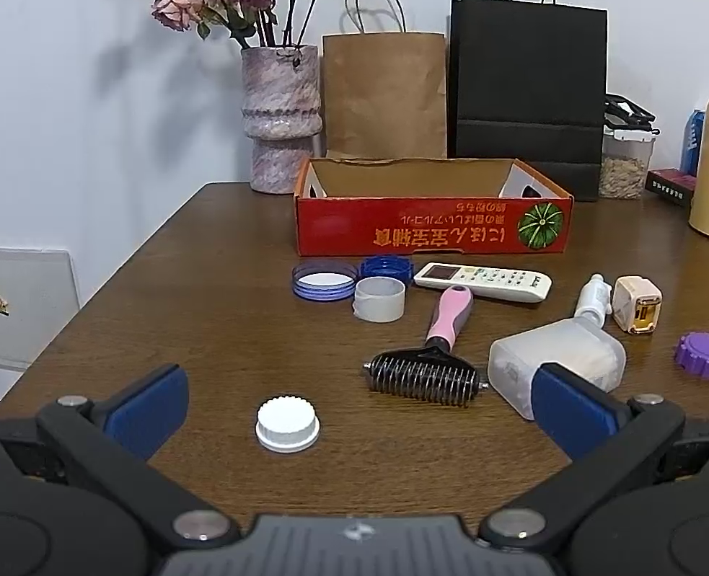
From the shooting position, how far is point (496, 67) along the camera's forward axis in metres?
0.761

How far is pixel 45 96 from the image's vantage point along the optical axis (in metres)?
0.893

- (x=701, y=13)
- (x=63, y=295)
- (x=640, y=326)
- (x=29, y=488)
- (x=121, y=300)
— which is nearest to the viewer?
(x=29, y=488)

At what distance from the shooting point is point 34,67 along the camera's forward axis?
2.841 feet

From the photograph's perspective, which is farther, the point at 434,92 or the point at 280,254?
the point at 434,92

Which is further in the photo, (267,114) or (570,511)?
(267,114)

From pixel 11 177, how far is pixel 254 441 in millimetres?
978

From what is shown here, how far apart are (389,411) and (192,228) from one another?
0.452m

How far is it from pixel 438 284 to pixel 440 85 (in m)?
0.446

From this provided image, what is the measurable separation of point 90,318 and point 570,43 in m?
0.770

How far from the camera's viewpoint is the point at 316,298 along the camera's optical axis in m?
0.509

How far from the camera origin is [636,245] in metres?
0.647

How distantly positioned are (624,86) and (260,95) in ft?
2.165

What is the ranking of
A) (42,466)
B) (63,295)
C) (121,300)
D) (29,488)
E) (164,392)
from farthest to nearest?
(63,295) → (121,300) → (164,392) → (42,466) → (29,488)

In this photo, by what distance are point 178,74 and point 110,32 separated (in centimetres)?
16.6

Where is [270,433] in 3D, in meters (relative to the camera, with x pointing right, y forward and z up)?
(-0.052, 0.323, -0.091)

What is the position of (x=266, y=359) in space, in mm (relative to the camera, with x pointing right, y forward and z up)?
(-69, 421, -57)

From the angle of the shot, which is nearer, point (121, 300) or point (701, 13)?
point (121, 300)

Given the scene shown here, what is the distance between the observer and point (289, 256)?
24.08 inches

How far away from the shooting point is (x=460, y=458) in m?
0.316

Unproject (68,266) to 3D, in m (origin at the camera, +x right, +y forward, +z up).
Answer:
(-0.613, 1.038, 0.035)

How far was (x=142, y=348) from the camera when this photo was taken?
1.406 feet

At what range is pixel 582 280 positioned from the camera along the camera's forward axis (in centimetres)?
55.2
